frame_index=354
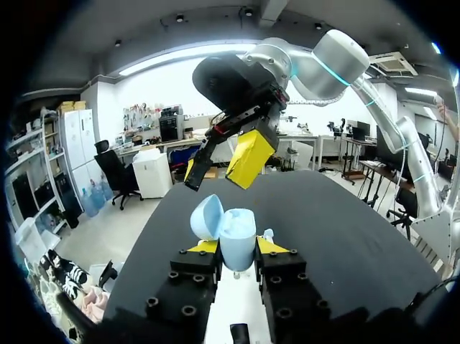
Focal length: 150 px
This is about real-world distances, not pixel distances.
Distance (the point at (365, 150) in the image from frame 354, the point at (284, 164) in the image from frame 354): 2.47 metres
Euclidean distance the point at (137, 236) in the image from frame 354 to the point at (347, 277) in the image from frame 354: 1.83 metres
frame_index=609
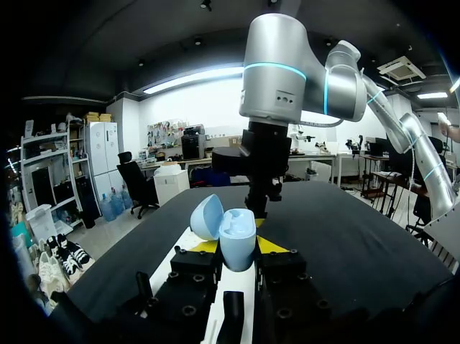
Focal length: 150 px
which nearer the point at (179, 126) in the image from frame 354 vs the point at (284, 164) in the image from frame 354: the point at (179, 126) in the image from frame 354
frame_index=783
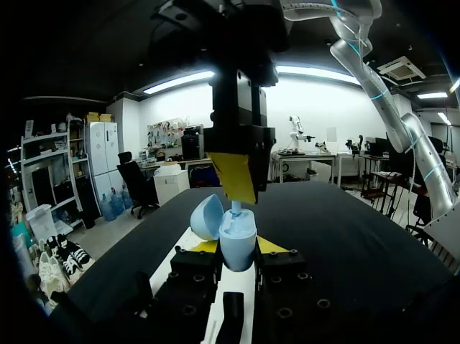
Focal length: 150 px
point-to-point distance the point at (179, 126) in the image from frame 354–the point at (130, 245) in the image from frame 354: 2.06 metres
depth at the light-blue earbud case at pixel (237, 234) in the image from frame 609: 0.10 metres
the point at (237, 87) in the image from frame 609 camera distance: 2.80 metres
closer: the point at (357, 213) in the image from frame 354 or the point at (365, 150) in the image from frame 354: the point at (357, 213) in the image from frame 354
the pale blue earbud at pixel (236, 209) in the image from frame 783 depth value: 0.11 metres
